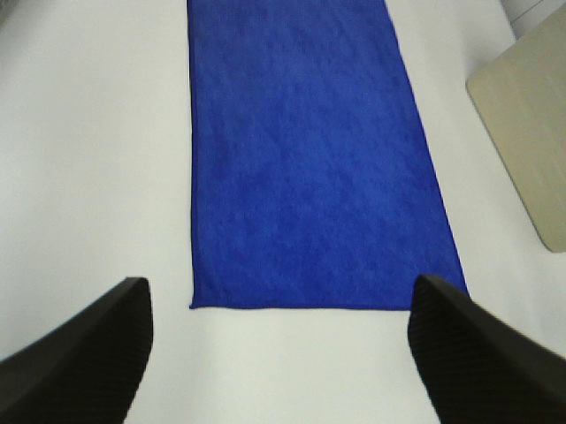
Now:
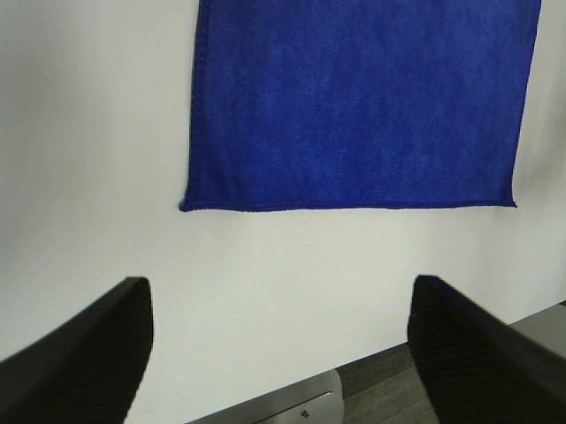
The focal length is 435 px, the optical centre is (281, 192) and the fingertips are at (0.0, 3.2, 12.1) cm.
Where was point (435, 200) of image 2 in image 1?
[392, 303]
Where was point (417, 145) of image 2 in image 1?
[361, 264]
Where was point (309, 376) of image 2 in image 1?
out of view
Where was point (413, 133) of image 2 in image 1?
[354, 256]
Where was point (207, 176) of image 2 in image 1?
[205, 286]
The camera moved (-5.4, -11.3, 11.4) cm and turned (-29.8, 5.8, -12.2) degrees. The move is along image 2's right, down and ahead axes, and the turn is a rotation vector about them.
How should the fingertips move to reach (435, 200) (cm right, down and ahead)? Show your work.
In image 1: (392, 303)
Lens distortion: small
Corrected for the turn = (392, 303) rotated by (29.8, -5.8, 12.2) degrees = (344, 89)
Shift in y = 89 - 200 = -111 px
Pixels from centre = 89 - 192 = -103 px
Depth = (focal length * move down - pixels from centre * move ahead) / shift = (435 * (-11.3) - (-103) * 11.4) / (-111) = (-4915.5 - (-1174.2)) / (-111) = -3741.3 / (-111) = 33.7 cm
Right of the camera = (x - centre x) * depth / focal length = (435 - 281) * 33.7 / 435 = 11.9 cm
Down from the camera = (y - centre y) * depth / focal length = (200 - 192) * 33.7 / 435 = 0.6 cm
Offset = (right, down, depth) - fingertips = (11.9, 0.6, 33.7) - (0.0, 3.2, 12.1) = (11.9, -2.6, 21.6) cm
Is that point where the fingertips would close? no
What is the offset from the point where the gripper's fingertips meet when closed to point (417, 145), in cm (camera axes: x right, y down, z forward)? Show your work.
In image 1: (361, 264)
Lens distortion: small
Corrected for the turn = (361, 264) rotated by (29.8, -5.8, 12.2) degrees = (326, 44)
Shift in y = 44 - 145 = -101 px
Pixels from centre = 44 - 192 = -148 px
Depth = (focal length * move down - pixels from centre * move ahead) / shift = (435 * (-11.3) - (-148) * 11.4) / (-101) = (-4915.5 - (-1687.2)) / (-101) = -3228.3 / (-101) = 32.0 cm
Right of the camera = (x - centre x) * depth / focal length = (417 - 281) * 32.0 / 435 = 10.0 cm
Down from the camera = (y - centre y) * depth / focal length = (145 - 192) * 32.0 / 435 = -3.5 cm
Offset = (right, down, depth) - fingertips = (10.0, -3.5, 32.0) - (0.0, 3.2, 12.1) = (10.0, -6.7, 19.9) cm
Is that point where the fingertips would close? no
